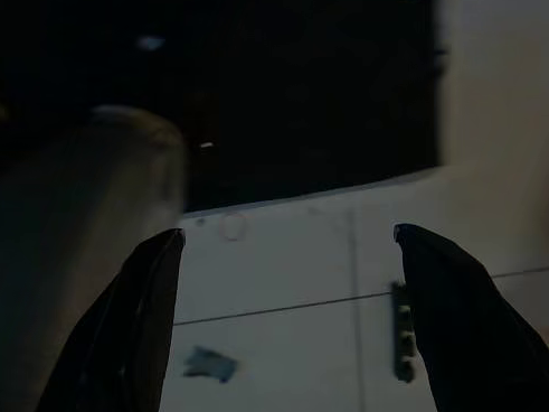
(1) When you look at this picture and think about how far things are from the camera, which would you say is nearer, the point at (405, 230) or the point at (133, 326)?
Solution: The point at (133, 326)
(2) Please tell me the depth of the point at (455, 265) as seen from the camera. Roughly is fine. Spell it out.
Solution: Nine centimetres
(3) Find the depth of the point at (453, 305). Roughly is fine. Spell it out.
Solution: Nine centimetres
